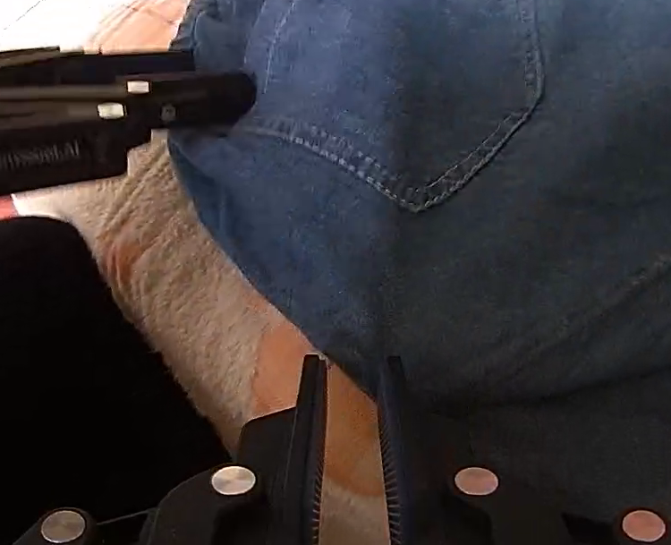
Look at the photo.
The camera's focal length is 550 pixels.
**Compute the depth of the spot at pixel [624, 422] in camera coordinates.**
10.9 centimetres.

**Guess how far the spot at pixel [242, 81] is from the lens.**
18.2 centimetres.

**So how far away from us is the spot at pixel [624, 523] in this picture?**
6.4 centimetres.

**Compare the spot at pixel [633, 442] with the spot at pixel [140, 29]: which one is closer to the camera?**
The spot at pixel [633, 442].

**Say the depth of the spot at pixel [546, 343].**
12.2 centimetres.

**Estimate how far the spot at pixel [242, 81] lies from the spot at pixel [624, 523] in the physical scene.**
17.2 centimetres.

